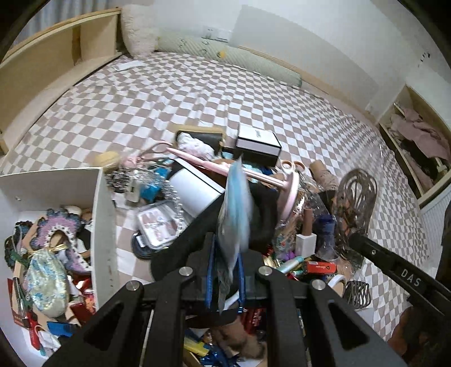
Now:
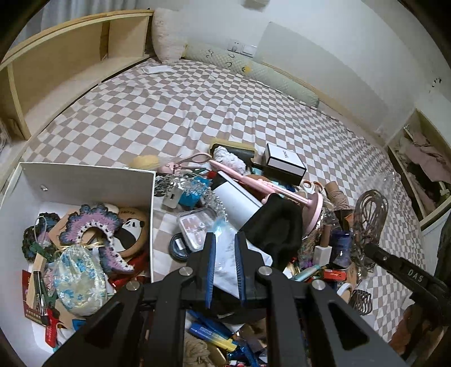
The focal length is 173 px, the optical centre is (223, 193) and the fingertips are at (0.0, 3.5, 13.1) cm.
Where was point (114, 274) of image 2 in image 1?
[76, 275]
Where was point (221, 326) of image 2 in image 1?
[188, 330]
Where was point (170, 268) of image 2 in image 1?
[134, 267]
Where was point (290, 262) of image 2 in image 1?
[264, 254]
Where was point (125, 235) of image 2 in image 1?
[87, 236]
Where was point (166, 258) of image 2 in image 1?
[130, 256]
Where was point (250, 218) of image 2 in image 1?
[208, 206]
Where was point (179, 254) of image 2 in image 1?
[142, 252]
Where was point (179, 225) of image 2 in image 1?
[138, 221]
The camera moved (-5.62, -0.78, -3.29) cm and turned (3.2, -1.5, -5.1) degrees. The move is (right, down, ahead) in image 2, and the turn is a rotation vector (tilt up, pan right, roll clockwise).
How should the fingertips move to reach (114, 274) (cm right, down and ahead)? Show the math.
Same point in image 1: (76, 275)
Lens distortion: too large to triangulate
Estimated depth ≈ 18.2 cm
Right of the camera ≈ -14.8 cm
Down from the camera ≈ 11.0 cm
Offset = (right, down, depth) − fingertips = (-14.8, 11.0, 18.2) − (0.0, 3.5, 13.1) = (-14.8, 7.5, 5.1) cm
Is that point where the fingertips would close? no
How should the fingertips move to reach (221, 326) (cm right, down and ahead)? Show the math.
Same point in image 1: (188, 330)
Lens distortion: too large to triangulate
Estimated depth ≈ 20.8 cm
Right of the camera ≈ -0.4 cm
Down from the camera ≈ 20.2 cm
Offset = (right, down, depth) − fingertips = (-0.4, 20.2, 20.8) − (0.0, 3.5, 13.1) = (-0.4, 16.7, 7.7) cm
Is that point where the fingertips would close? no
